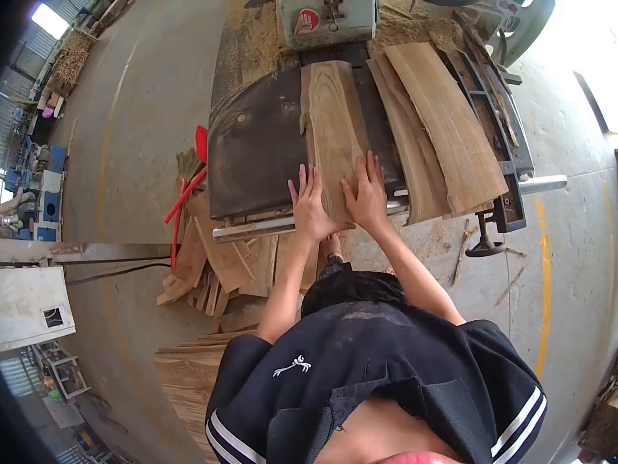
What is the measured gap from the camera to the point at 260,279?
1.375m

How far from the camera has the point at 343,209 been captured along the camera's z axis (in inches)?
21.40

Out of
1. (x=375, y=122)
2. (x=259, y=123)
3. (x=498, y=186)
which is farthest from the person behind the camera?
(x=259, y=123)

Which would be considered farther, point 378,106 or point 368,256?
point 368,256

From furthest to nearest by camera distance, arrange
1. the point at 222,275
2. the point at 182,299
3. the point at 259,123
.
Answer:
the point at 182,299, the point at 222,275, the point at 259,123

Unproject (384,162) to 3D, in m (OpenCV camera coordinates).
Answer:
(0.185, -0.171, 0.550)

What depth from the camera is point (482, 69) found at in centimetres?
49.0

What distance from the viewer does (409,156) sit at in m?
0.494

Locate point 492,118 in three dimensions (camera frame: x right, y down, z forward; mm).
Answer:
(522, -329, 472)

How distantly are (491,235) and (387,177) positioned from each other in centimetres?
129.6

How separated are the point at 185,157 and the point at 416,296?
1.855m

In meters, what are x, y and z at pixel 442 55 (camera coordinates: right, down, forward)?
(0.406, -0.564, 0.505)

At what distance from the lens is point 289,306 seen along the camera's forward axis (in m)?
0.466

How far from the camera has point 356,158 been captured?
0.536 meters

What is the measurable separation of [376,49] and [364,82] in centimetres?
15.1

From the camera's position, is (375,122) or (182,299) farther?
(182,299)

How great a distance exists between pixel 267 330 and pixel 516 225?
0.662 metres

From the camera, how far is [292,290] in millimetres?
478

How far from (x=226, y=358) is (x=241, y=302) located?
3.921 ft

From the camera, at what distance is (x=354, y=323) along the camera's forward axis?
0.350m

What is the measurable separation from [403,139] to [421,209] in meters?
0.173

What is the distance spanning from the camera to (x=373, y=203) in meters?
0.483
